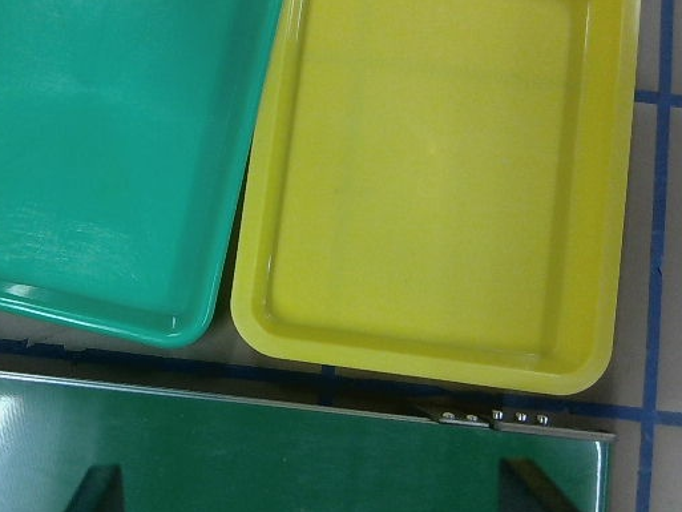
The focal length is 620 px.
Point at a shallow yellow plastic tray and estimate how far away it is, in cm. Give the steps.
Pixel: (434, 212)
Edge pixels: (257, 128), (627, 169)
Size in the image = sqrt((627 - 257)**2 + (169 - 128)**2) = 372 px
Physical size ~ 25.8 cm
Distance from the camera = focal length * physical size / size in the image = 620 * 25.8 / 372 = 43.0 cm
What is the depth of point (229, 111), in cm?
44.7
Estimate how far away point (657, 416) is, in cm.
44.4
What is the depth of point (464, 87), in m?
0.458
